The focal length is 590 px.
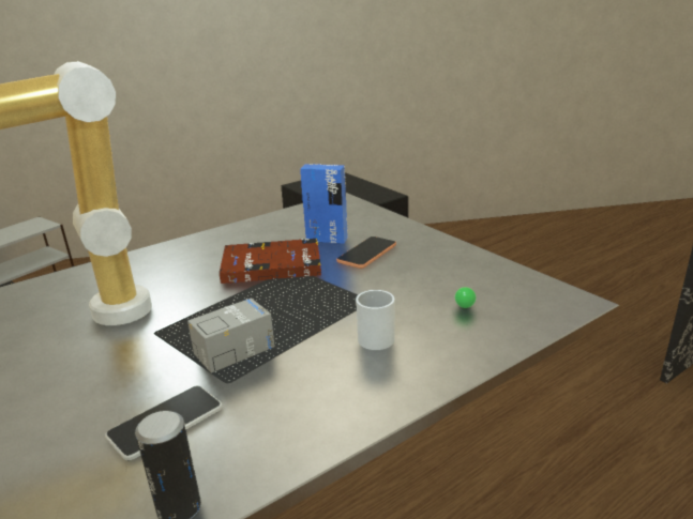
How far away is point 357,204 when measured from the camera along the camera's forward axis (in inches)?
65.14

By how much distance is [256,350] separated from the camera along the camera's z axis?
1001mm

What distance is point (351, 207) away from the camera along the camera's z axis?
5.383 ft

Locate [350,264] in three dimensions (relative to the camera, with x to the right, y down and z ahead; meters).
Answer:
(0.009, 0.012, 1.299)

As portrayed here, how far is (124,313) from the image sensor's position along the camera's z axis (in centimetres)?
110.3

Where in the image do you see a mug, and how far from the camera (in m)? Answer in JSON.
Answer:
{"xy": [375, 319], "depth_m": 0.976}

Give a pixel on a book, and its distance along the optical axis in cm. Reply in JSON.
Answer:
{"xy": [270, 260], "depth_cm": 128.8}

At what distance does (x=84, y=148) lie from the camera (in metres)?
0.994

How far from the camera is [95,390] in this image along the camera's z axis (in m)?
0.935

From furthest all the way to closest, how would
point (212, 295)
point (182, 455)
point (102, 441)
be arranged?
point (212, 295), point (102, 441), point (182, 455)

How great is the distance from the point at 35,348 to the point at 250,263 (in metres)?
0.440

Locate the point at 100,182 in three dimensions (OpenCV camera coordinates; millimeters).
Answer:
(-427, -133, 1023)

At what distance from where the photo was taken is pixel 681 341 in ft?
7.386

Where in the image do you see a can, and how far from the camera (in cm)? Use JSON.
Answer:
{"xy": [168, 467], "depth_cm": 64.9}

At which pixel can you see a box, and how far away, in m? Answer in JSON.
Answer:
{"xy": [231, 334], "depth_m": 0.960}

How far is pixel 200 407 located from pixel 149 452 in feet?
0.769

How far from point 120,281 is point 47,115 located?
1.042 feet

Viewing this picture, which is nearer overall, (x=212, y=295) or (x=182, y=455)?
(x=182, y=455)

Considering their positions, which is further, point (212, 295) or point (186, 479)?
point (212, 295)

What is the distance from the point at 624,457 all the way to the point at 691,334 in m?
0.638

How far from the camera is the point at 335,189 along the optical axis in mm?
1360
